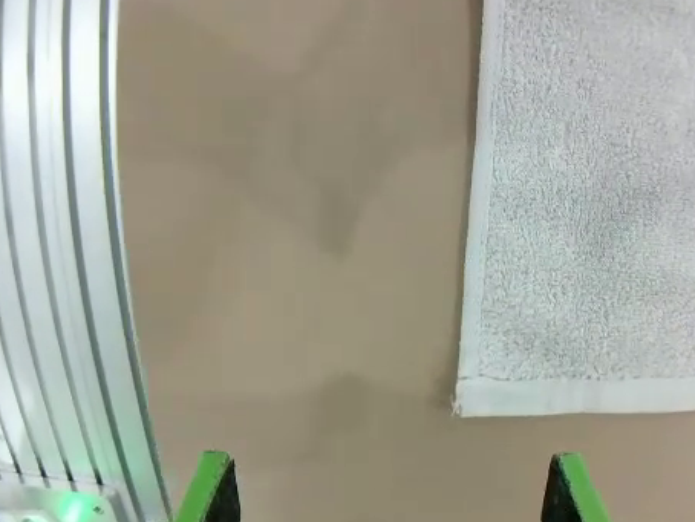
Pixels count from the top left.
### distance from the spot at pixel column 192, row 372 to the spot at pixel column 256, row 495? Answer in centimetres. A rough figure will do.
Roughly 6 cm in a straight line.

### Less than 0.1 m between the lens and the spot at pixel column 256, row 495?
no

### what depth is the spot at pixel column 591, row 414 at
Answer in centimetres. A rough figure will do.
Looks like 21 cm.

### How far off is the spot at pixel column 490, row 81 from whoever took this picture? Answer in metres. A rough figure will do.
About 0.18 m from the camera.

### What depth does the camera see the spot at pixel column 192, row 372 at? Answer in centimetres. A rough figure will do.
That's 21 cm.

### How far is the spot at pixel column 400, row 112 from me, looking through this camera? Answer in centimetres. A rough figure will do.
It's 18 cm away.

